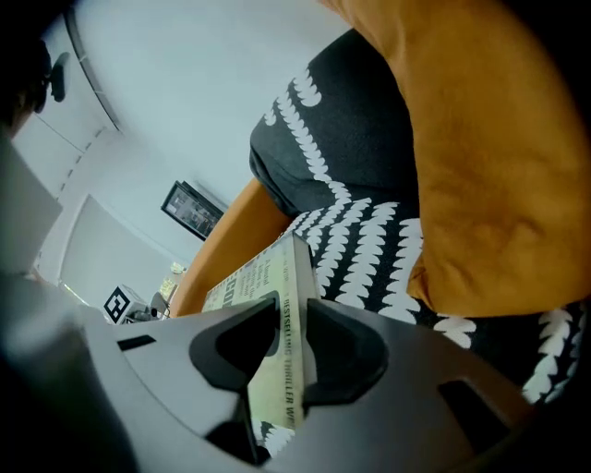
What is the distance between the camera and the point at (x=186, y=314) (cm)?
32.8 centimetres.
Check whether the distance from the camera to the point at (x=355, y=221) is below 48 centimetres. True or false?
True.
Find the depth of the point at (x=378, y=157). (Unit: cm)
20.0 centimetres.
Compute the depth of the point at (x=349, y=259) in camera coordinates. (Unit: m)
0.225 metres.
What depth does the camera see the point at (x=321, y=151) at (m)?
0.264 metres.
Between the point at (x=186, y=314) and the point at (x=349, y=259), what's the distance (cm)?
48.0 centimetres.
